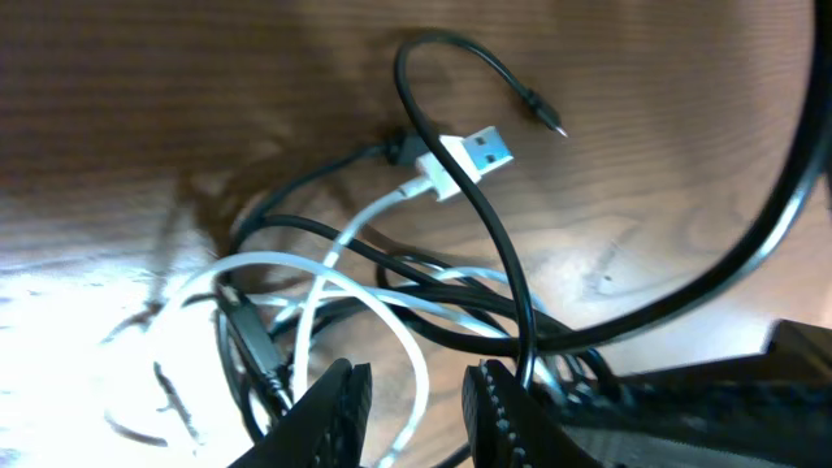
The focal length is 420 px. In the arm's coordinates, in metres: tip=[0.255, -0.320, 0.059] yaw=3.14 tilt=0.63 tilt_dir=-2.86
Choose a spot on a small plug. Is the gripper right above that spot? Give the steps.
Small plug: pixel (541, 108)
Going straight down, the gripper lands at: (304, 283)
Error right in the image ~ 0.110 m
Error up in the image ~ 0.060 m
Image right, in the arm's axes = (cos(yaw), sin(yaw)) = (cos(3.14), sin(3.14)) = (-1.000, 0.002)
Image up, in the arm's axes = (-sin(yaw), cos(yaw)) = (-0.002, -1.000)
Move = error right * image right + error up * image up = 0.110 * (-1.000, 0.002) + 0.060 * (-0.002, -1.000) = (-0.110, -0.060) m
Goal = tip + move = (0.255, -0.320) + (-0.110, -0.060) = (0.145, -0.380) m
Distance to move = sqrt((-0.110)**2 + (-0.060)**2) = 0.125 m
Lined up (within 0.02 m)? 0.125 >= 0.02, so no
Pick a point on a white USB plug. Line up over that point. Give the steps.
White USB plug: pixel (481, 154)
Going straight down, the gripper lands at: (304, 283)
Error right in the image ~ 0.076 m
Error up in the image ~ 0.041 m
Image right, in the arm's axes = (cos(yaw), sin(yaw)) = (cos(3.14), sin(3.14)) = (-1.000, 0.002)
Image up, in the arm's axes = (-sin(yaw), cos(yaw)) = (-0.002, -1.000)
Move = error right * image right + error up * image up = 0.076 * (-1.000, 0.002) + 0.041 * (-0.002, -1.000) = (-0.076, -0.041) m
Goal = tip + move = (0.255, -0.320) + (-0.076, -0.041) = (0.179, -0.361) m
Distance to move = sqrt((-0.076)**2 + (-0.041)**2) = 0.086 m
Lined up already (within 0.02 m)? 0.086 >= 0.02, so no
